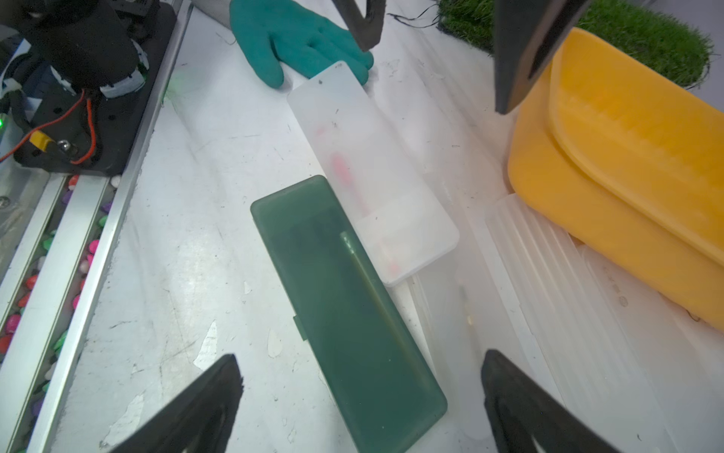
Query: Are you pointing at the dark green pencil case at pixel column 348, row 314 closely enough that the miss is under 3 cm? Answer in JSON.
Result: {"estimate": false}
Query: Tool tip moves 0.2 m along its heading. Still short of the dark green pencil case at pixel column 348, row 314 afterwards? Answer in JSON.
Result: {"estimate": false}
